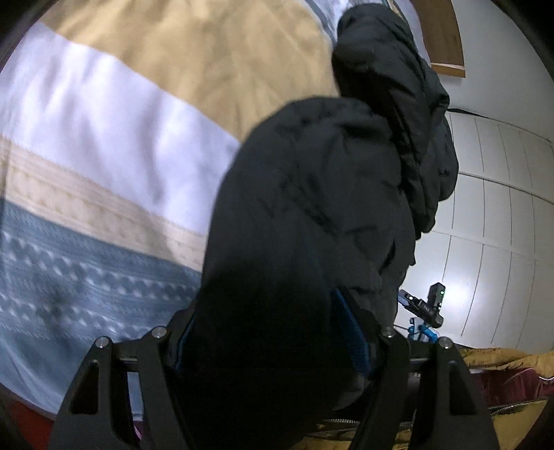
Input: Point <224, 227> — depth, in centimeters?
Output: About 10.3 cm
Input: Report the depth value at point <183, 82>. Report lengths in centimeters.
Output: About 8.5 cm
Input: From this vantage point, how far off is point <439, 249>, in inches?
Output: About 44.6 in
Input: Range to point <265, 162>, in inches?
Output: About 4.4 in
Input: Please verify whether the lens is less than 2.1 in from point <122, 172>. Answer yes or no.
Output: No
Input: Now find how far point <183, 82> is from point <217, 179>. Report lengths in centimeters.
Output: About 6.1 cm
